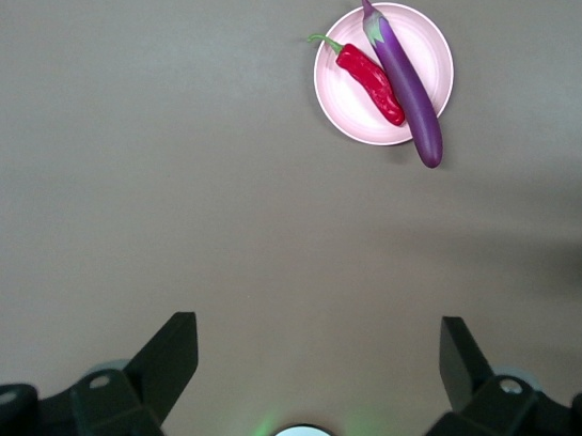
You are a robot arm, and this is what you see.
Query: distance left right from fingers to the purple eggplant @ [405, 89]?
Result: 3.6 inches right.
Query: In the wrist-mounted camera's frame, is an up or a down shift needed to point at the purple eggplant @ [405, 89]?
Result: Up.
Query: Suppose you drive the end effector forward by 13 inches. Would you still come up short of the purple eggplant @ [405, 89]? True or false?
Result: True.
